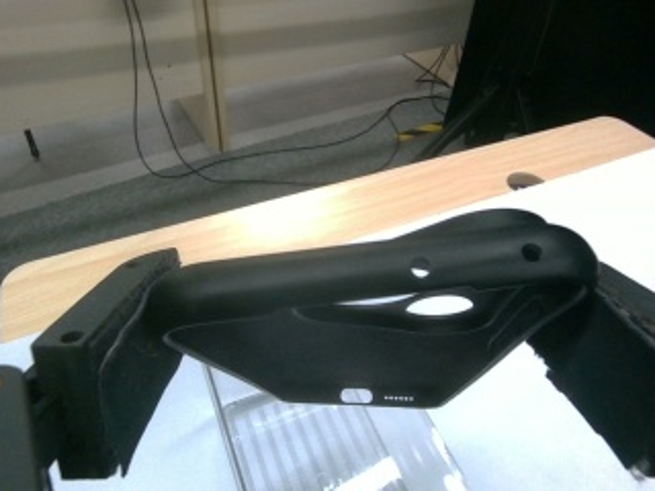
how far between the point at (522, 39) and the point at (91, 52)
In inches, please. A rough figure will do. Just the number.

51

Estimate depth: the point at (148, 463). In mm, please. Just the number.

271

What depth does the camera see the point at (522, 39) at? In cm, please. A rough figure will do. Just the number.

140

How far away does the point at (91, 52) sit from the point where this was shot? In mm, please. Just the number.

1195

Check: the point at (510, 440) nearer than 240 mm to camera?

No.

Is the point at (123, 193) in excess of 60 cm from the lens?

Yes.

